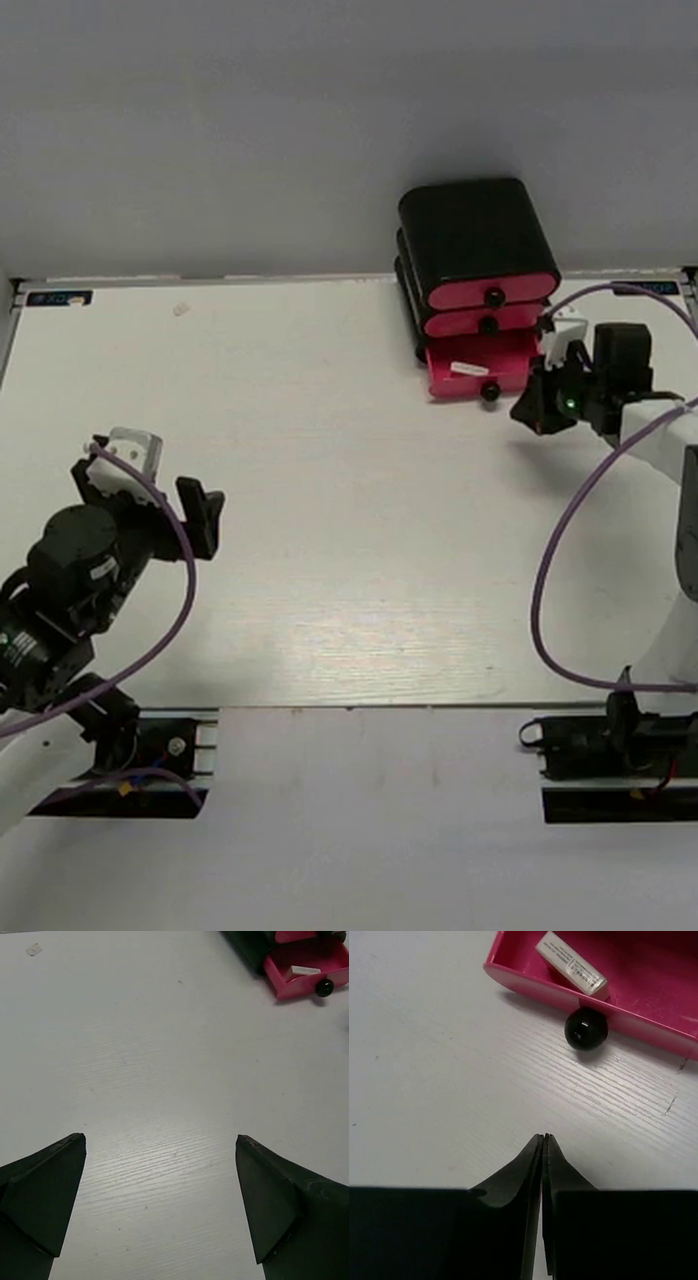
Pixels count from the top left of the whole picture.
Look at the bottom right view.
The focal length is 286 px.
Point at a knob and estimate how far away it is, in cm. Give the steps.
Location: (585, 1028)
Edge pixels: (564, 1028), (608, 1028)
Span in the image = 608 - 564 = 44 px
Real span ≈ 2.9 cm
Depth = focal length · real span / span in the image = 286 · 2.9 / 44 = 18.8 cm
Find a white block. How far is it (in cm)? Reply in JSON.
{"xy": [571, 963], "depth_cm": 18.9}
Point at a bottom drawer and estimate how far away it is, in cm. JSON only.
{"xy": [665, 1029], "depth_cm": 16.5}
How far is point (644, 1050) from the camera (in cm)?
21.6
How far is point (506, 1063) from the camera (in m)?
0.237
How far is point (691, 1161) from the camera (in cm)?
20.3
